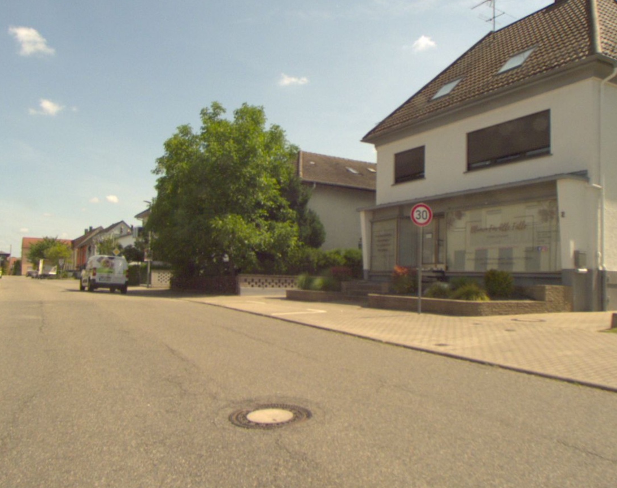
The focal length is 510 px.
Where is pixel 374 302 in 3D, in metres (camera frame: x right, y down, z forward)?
(1.99, 1.78, 15.83)

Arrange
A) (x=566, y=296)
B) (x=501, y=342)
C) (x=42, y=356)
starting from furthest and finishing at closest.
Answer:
(x=566, y=296) → (x=501, y=342) → (x=42, y=356)

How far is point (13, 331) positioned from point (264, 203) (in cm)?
1624

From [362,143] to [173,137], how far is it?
1107 cm

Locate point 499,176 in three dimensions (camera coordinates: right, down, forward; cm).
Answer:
(667, -235, 1844)

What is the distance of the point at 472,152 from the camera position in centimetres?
1956

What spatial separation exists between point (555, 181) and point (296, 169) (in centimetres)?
1507

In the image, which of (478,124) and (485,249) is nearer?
(485,249)

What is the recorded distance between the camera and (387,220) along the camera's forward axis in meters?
22.2

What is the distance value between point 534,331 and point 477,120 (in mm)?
10688

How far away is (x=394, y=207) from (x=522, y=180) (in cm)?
520

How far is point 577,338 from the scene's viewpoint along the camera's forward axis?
387 inches

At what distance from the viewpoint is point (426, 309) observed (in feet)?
45.8

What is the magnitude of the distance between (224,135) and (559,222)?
15611mm

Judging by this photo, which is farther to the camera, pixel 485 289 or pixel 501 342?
pixel 485 289

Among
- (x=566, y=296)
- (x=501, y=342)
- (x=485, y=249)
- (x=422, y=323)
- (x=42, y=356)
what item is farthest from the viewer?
(x=485, y=249)

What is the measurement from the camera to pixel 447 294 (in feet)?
47.8

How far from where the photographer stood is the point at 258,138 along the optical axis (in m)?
24.3

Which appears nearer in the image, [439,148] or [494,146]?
[494,146]

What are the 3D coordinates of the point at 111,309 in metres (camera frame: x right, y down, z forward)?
(-6.35, 2.08, 16.21)

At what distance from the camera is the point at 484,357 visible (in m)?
8.31

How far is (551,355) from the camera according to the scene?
818 centimetres

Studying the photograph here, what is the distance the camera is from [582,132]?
627 inches
